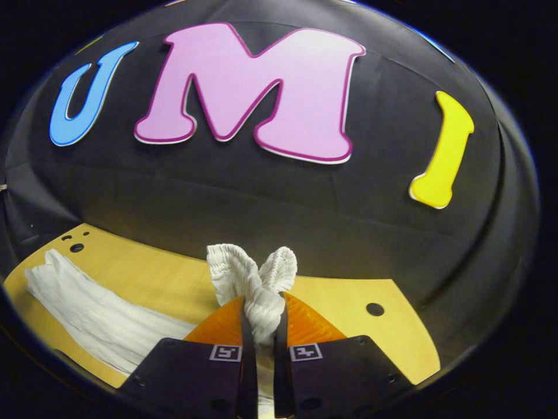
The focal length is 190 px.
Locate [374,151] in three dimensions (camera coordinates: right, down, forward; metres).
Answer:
(0.202, -0.137, 0.335)

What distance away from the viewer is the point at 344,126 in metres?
0.31

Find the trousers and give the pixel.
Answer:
(89, 318)

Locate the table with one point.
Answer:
[338, 303]

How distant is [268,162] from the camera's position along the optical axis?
34.8 centimetres

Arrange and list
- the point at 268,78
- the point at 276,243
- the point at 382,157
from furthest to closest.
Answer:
the point at 276,243 > the point at 382,157 > the point at 268,78

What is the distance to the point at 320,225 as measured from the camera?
42.4cm

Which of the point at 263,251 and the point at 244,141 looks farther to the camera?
the point at 263,251

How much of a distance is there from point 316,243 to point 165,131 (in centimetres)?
45.3

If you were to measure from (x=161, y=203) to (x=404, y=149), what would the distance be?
0.59 metres

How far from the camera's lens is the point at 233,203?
39.3 cm

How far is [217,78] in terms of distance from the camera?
0.25 meters

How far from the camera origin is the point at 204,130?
0.31 meters

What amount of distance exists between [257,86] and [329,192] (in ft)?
0.91

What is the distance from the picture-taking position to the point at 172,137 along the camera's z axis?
302mm

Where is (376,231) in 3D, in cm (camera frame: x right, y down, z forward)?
(25.7, 6.4, 43.7)

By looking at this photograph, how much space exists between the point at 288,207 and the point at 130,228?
0.47 meters

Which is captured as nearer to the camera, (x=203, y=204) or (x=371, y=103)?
(x=371, y=103)

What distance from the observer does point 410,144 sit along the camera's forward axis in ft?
1.06
